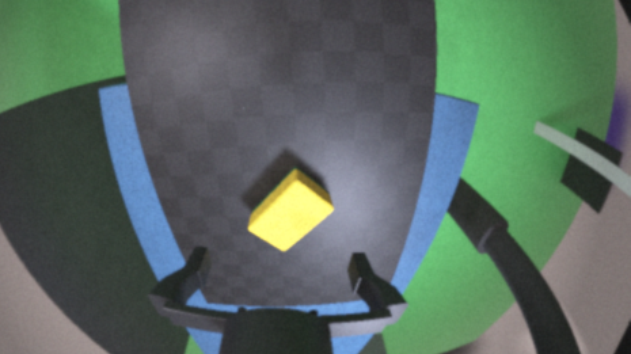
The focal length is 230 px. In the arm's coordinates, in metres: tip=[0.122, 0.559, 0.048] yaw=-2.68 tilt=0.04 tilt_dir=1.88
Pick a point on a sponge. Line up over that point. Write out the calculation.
Sponge: pixel (291, 209)
Going straight down, the gripper lands at: (283, 169)
Offset right in the image ≈ 0.011 m
Offset up in the image ≈ -0.032 m
Image right, in the arm's axes = (cos(yaw), sin(yaw)) = (cos(-2.68), sin(-2.68)) = (-0.895, -0.445)
Image up, in the arm's axes = (-sin(yaw), cos(yaw)) = (0.445, -0.895)
Move = offset right · image right + offset up · image up = 0.011 · (-0.895, -0.445) + (-0.032) · (0.445, -0.895) = (-0.024, 0.024) m
Goal = tip + move = (0.122, 0.559) + (-0.024, 0.024) = (0.098, 0.583) m
Length of the move = √((-0.024)² + 0.024²) = 0.034 m
Lined up already (within 0.02 m)? 0.034 ≥ 0.02, so no
